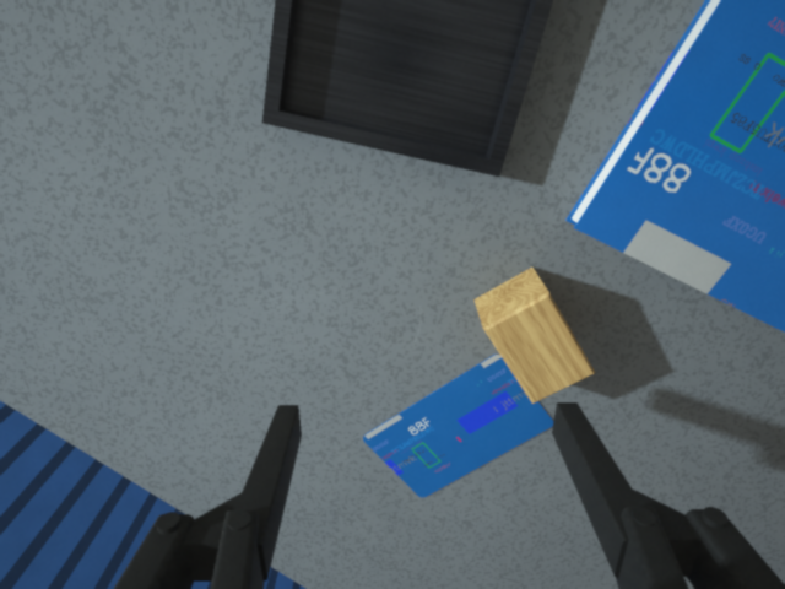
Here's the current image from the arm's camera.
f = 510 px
horizontal and vertical end effector correction for the tray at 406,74:
4 millimetres left; 91 millimetres up
horizontal and vertical end effector correction for the card:
25 millimetres right; 77 millimetres down
horizontal and vertical end effector correction for the point at 779,161:
139 millimetres right; 61 millimetres up
horizontal and vertical end effector correction for the point at 671,47:
95 millimetres right; 100 millimetres up
horizontal and vertical end effector correction for the point at 520,153:
42 millimetres right; 61 millimetres up
the block approach depth from fingertips:
60 millimetres
